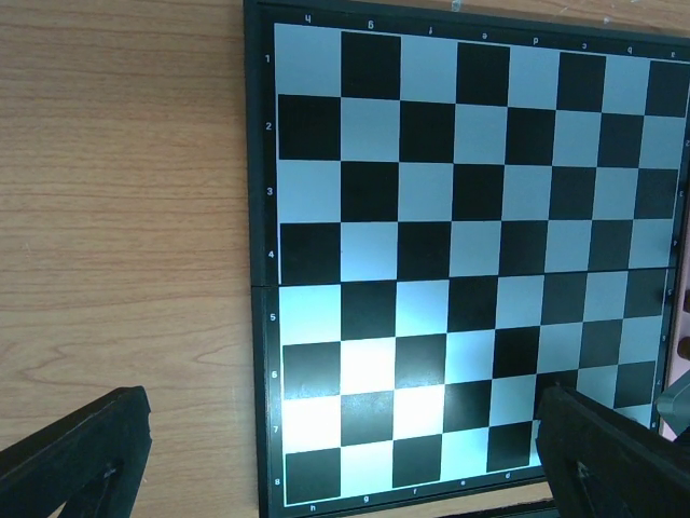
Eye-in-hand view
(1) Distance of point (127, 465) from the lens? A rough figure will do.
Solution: I'd say 3 in.
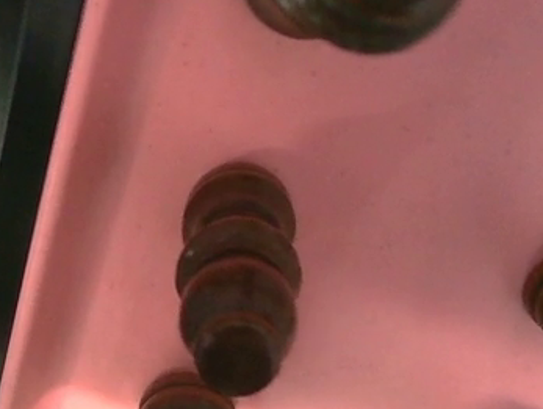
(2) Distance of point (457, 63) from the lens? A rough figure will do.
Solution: I'd say 4 in.
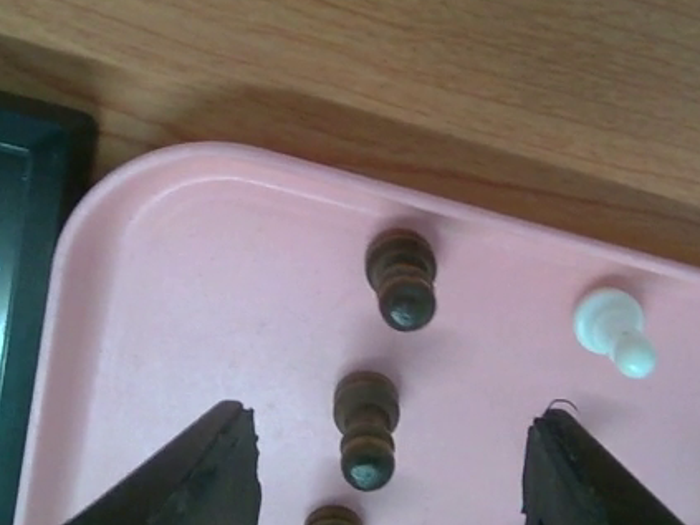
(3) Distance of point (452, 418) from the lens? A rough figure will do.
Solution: I'd say 6 in.
